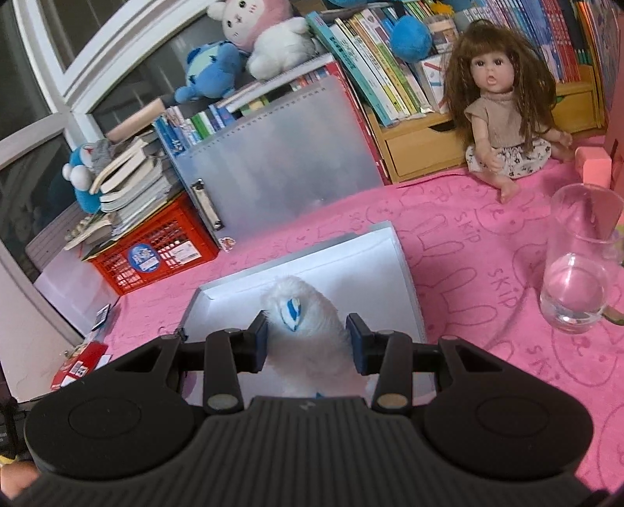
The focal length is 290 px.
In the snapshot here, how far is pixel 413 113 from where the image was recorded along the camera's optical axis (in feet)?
1.553

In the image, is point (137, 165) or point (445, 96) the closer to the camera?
point (445, 96)

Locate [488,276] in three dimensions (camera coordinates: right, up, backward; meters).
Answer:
(0.182, -0.028, -0.252)

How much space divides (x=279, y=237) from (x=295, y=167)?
0.124 metres

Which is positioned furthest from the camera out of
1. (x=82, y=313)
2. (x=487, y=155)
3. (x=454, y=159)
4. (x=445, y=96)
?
(x=82, y=313)

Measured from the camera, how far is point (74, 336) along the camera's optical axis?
0.527 meters

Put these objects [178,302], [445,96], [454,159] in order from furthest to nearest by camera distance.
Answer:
[178,302], [454,159], [445,96]

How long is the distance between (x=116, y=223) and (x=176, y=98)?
0.300 m

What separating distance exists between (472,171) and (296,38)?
375 mm

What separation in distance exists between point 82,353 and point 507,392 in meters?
0.701

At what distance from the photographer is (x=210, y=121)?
47.5 cm

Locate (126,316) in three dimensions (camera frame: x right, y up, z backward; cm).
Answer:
(-41.5, -15.5, -55.8)

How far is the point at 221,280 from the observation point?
418 millimetres

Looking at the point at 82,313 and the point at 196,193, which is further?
the point at 82,313

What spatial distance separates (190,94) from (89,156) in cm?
37.4

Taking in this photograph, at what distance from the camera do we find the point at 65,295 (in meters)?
0.532

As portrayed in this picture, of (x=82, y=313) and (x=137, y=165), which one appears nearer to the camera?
(x=137, y=165)

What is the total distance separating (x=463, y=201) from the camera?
35.8 centimetres

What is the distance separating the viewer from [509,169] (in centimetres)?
32.5

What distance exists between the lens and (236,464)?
3.8 cm

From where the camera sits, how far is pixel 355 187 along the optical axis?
486 millimetres

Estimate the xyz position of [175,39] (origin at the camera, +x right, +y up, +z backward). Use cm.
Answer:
(-34.2, 53.6, -54.7)

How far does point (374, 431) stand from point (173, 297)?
553 millimetres
